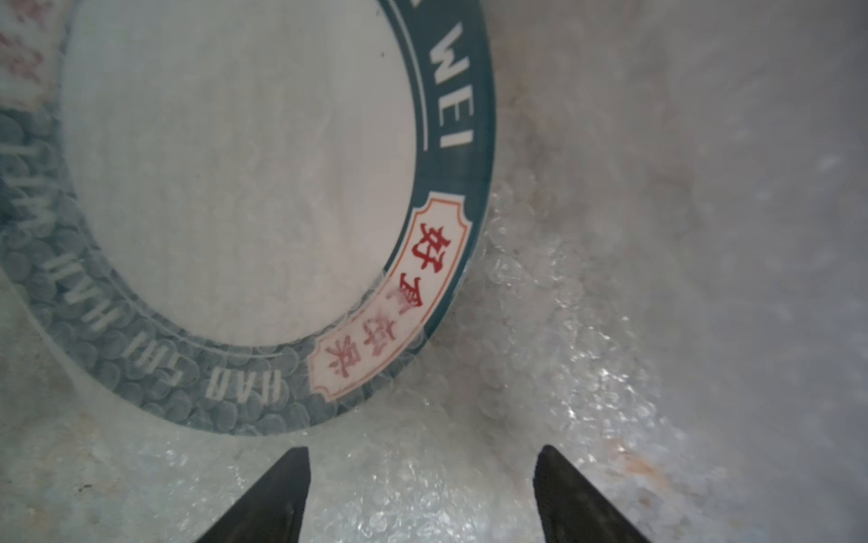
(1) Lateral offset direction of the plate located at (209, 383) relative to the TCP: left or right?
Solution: The plate located at (209, 383)? left.
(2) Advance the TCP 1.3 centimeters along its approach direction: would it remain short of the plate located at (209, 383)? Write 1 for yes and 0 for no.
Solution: 1
